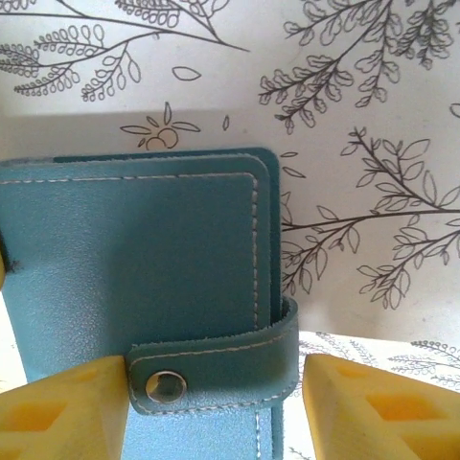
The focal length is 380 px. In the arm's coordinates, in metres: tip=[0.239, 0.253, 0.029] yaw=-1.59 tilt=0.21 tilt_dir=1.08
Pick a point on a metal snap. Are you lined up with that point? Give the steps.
Metal snap: at (165, 387)
Spot straight below the gripper: (217, 372)
Error right in the image ≈ -0.011 m
Error up in the image ≈ 0.001 m
Image right, in the arm's axes = (cos(yaw), sin(yaw)) = (cos(-1.59), sin(-1.59)) = (-0.019, -1.000)
Image up, in the arm's axes = (-sin(yaw), cos(yaw)) = (1.000, -0.019)
Move = error right × image right + error up × image up = -0.011 × (-0.019, -1.000) + 0.001 × (1.000, -0.019) = (0.001, 0.011) m
Target = tip + move = (0.239, 0.253) + (0.001, 0.011) = (0.240, 0.264) m
Distance to move = √(0.001² + 0.011²) = 0.011 m
Lined up (within 0.02 m)? 0.011 < 0.02, so yes
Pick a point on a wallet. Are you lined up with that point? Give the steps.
Wallet: at (133, 259)
Spot straight below the gripper: (217, 372)
Error right in the image ≈ -0.020 m
Error up in the image ≈ 0.030 m
Image right, in the arm's axes = (cos(yaw), sin(yaw)) = (cos(-1.59), sin(-1.59)) = (-0.019, -1.000)
Image up, in the arm's axes = (-sin(yaw), cos(yaw)) = (1.000, -0.019)
Move = error right × image right + error up × image up = -0.020 × (-0.019, -1.000) + 0.030 × (1.000, -0.019) = (0.030, 0.019) m
Target = tip + move = (0.239, 0.253) + (0.030, 0.019) = (0.269, 0.272) m
Distance to move = √(0.030² + 0.019²) = 0.036 m
Lined up (within 0.02 m)? 0.036 ≥ 0.02, so no
